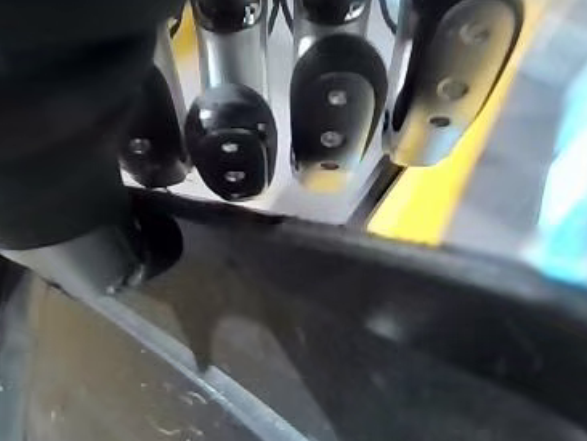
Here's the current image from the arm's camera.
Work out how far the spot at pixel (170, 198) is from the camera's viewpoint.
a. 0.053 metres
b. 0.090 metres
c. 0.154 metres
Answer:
b
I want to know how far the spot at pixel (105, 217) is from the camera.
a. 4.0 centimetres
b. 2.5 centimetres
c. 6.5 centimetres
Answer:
c
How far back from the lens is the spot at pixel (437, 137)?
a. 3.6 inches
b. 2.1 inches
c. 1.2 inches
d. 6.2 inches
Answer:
a
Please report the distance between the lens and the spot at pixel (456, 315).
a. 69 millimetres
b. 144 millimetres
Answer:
a
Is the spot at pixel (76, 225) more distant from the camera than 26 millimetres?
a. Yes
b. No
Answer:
a
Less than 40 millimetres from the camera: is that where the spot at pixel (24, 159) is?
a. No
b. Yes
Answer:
a
